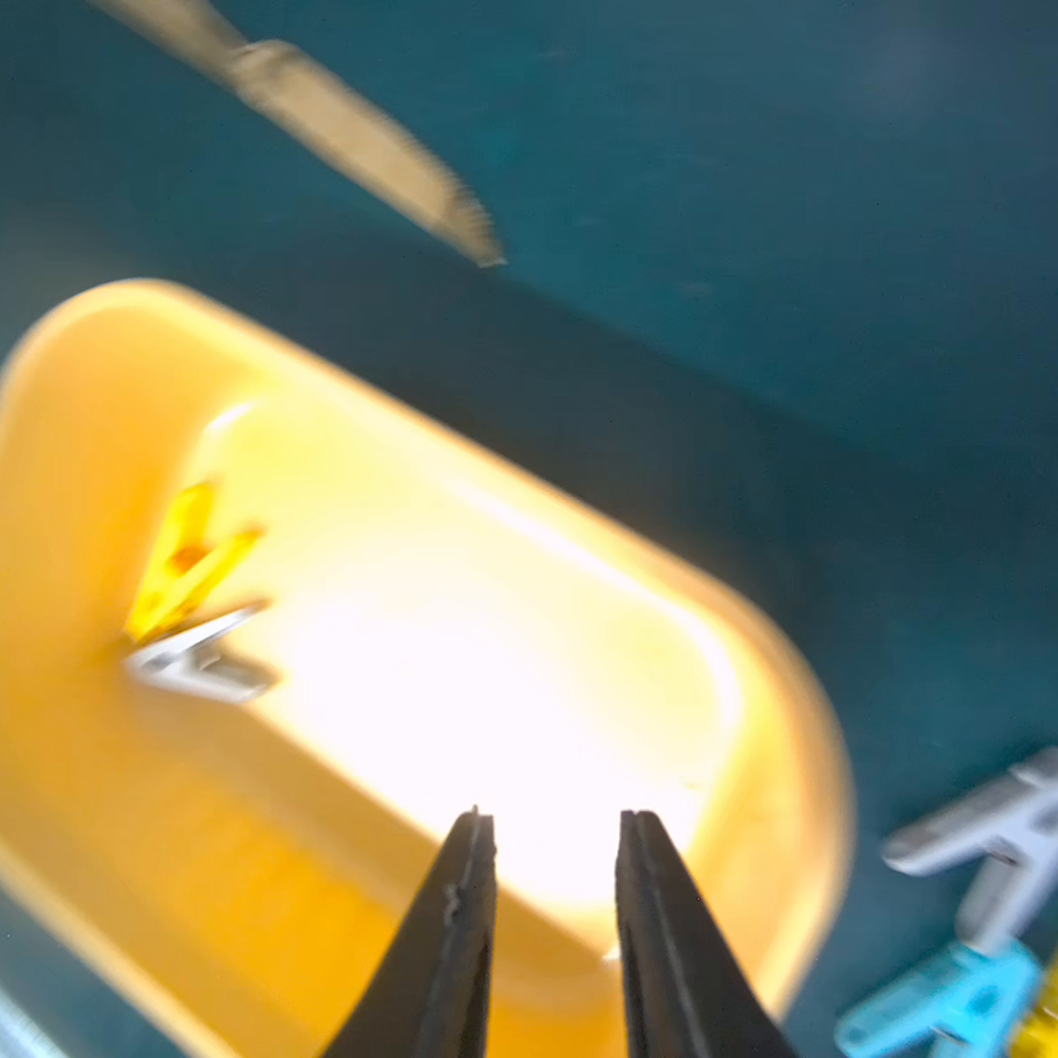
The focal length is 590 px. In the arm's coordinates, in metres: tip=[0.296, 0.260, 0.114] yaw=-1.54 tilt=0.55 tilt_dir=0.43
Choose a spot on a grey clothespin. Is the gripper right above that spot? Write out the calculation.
Grey clothespin: pixel (180, 663)
Where the gripper would land: (614, 707)
Error right in the picture ~ -0.165 m
Error up in the picture ~ 0.006 m
Picture right, in the arm's axes = (cos(yaw), sin(yaw)) = (cos(-1.54), sin(-1.54)) = (0.031, -1.000)
Picture up, in the arm's axes = (-sin(yaw), cos(yaw)) = (1.000, 0.031)
Move = error right * picture right + error up * picture up = -0.165 * (0.031, -1.000) + 0.006 * (1.000, 0.031) = (0.001, 0.165) m
Goal = tip + move = (0.296, 0.260) + (0.001, 0.165) = (0.297, 0.425) m
Distance to move = sqrt(0.001**2 + 0.165**2) = 0.165 m
Lined up (within 0.02 m)? 0.165 >= 0.02, so no
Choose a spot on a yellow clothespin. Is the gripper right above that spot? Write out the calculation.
Yellow clothespin: pixel (191, 563)
Where the gripper would land: (614, 707)
Error right in the picture ~ -0.161 m
Error up in the picture ~ 0.041 m
Picture right, in the arm's axes = (cos(yaw), sin(yaw)) = (cos(-1.54), sin(-1.54)) = (0.031, -1.000)
Picture up, in the arm's axes = (-sin(yaw), cos(yaw)) = (1.000, 0.031)
Move = error right * picture right + error up * picture up = -0.161 * (0.031, -1.000) + 0.041 * (1.000, 0.031) = (0.036, 0.162) m
Goal = tip + move = (0.296, 0.260) + (0.036, 0.162) = (0.332, 0.422) m
Distance to move = sqrt(0.036**2 + 0.162**2) = 0.166 m
Lined up (within 0.02 m)? 0.166 >= 0.02, so no
